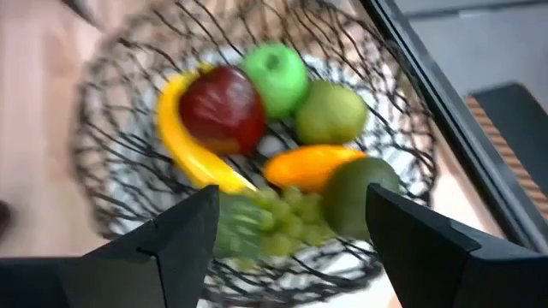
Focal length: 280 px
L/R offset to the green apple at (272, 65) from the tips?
Left by 0.010 m.
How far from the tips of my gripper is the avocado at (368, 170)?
Around 0.138 m.
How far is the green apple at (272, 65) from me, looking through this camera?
Around 0.290 m.
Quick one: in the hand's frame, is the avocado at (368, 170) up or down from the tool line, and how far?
Down by 0.039 m.
